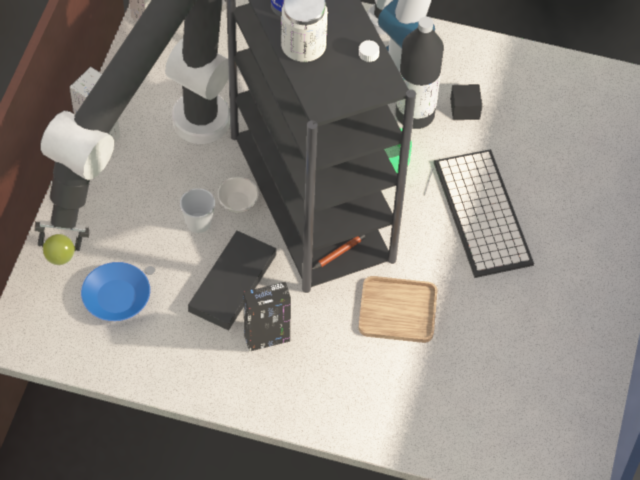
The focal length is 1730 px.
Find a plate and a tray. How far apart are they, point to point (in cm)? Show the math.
Plate: pixel (115, 291), depth ≈ 354.3 cm
Tray: pixel (398, 309), depth ≈ 353.7 cm
Gap across the image ≈ 58.2 cm
Depth gap = 354.3 − 353.7 = 0.6 cm
Distance = √(gap across the image² + depth gap²) = √(58.2² + 0.6²) = 58.2 cm
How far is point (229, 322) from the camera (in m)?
3.481
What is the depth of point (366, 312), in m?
3.532
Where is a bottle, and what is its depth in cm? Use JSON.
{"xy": [421, 72], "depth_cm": 362.1}
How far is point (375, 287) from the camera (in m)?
3.564
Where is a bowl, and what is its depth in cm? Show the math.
Pixel: (237, 194)
Edges: (217, 194), (257, 194)
Size in pixels = 257 − 217 = 40 px
Physical size ≈ 8.5 cm
Distance = focal length × physical size ÷ size in pixels = 1730 × 8.5 ÷ 40 = 367.6 cm
